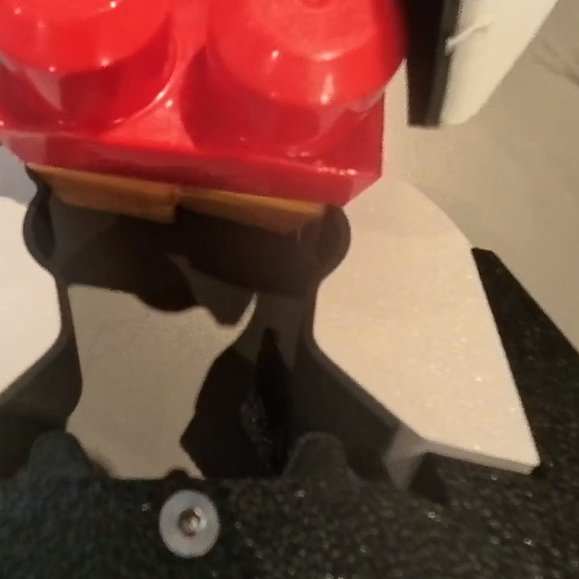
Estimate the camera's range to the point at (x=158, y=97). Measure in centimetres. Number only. 7.1
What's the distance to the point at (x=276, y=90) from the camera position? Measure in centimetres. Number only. 6.0
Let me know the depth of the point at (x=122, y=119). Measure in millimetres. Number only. 70
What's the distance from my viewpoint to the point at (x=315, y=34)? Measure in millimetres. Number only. 58
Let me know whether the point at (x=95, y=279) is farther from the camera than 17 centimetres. nope
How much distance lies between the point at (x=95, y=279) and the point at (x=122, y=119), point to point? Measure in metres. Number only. 0.071
